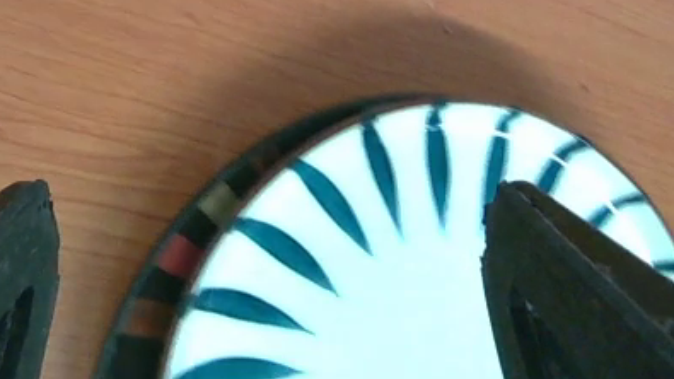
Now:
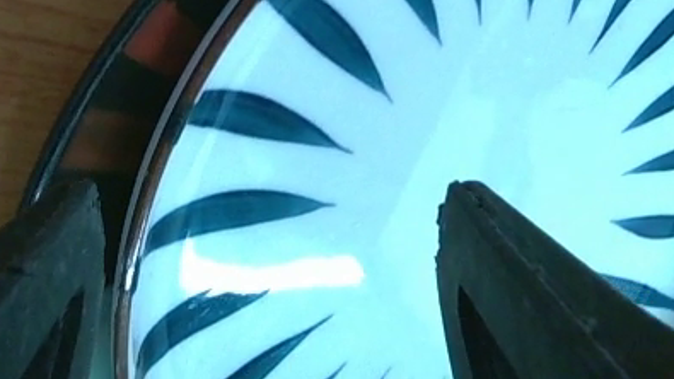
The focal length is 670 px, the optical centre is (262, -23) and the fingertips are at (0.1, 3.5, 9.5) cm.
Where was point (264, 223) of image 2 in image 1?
out of view
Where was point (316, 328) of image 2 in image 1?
out of view
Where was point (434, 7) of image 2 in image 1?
[362, 230]
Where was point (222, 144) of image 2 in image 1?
[218, 323]
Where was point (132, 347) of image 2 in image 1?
out of view
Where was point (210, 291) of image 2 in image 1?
out of view
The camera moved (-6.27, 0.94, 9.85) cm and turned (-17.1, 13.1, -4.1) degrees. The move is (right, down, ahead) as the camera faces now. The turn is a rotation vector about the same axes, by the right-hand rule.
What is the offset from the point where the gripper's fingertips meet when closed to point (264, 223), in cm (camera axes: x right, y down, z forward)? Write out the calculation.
In image 1: out of view, so can't triangulate
Estimated depth ≈ 14.0 cm
Right of the camera = (x - centre x) * depth / focal length = (264 - 262) * 14.0 / 670 = 0.0 cm
Down from the camera = (y - centre y) * depth / focal length = (223 - (-23)) * 14.0 / 670 = 5.1 cm
Offset = (right, down, depth) - fingertips = (0.0, 5.1, 14.0) - (0.1, 3.5, 9.5) = (-0.1, 1.6, 4.5) cm
Between the fingers? no
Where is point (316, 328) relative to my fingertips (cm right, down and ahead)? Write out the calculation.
In image 1: out of view, so can't triangulate
Estimated depth ≈ 15.4 cm
Right of the camera = (x - centre x) * depth / focal length = (316 - 262) * 15.4 / 670 = 1.2 cm
Down from the camera = (y - centre y) * depth / focal length = (328 - (-23)) * 15.4 / 670 = 8.1 cm
Offset = (right, down, depth) - fingertips = (1.2, 8.1, 15.4) - (0.1, 3.5, 9.5) = (1.1, 4.6, 5.9) cm
Between the fingers? no
